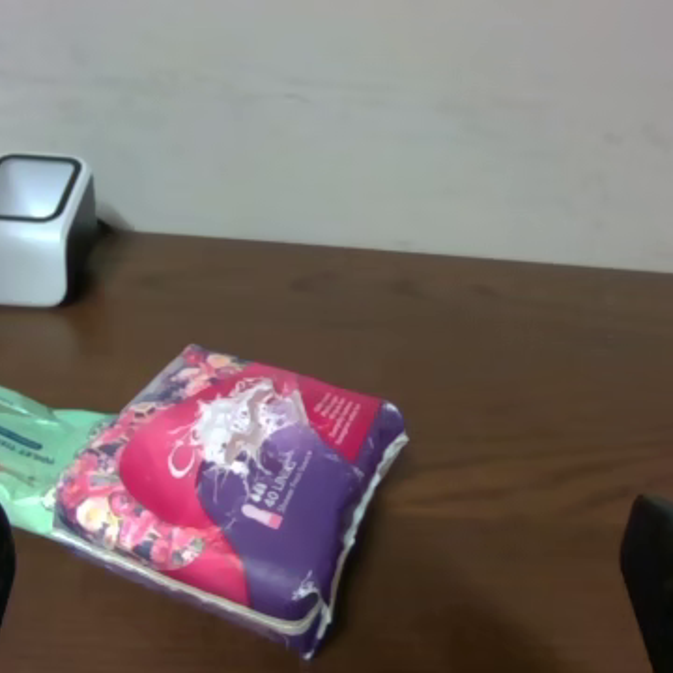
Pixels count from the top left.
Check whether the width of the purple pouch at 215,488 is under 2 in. nope
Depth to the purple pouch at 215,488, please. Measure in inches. The purple pouch at 215,488 sits about 9.7 in away.
